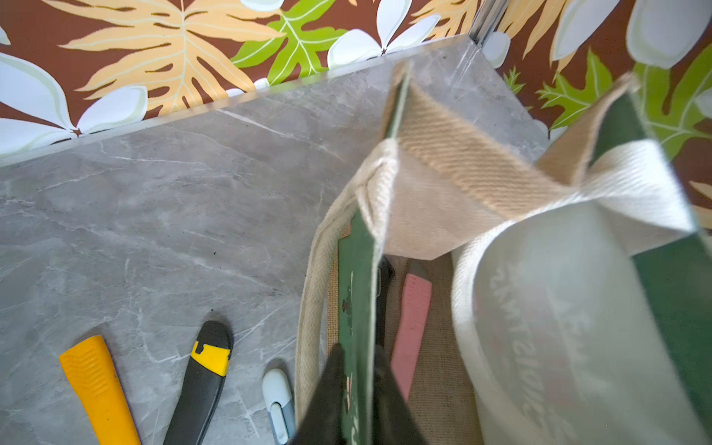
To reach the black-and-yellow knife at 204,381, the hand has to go left.
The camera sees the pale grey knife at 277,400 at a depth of 255 millimeters.
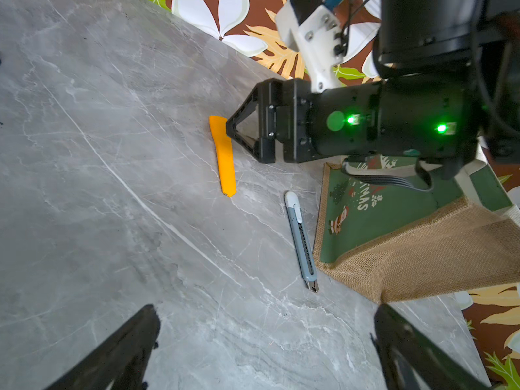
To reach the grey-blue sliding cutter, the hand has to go right.
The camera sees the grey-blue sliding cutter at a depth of 375 millimeters.
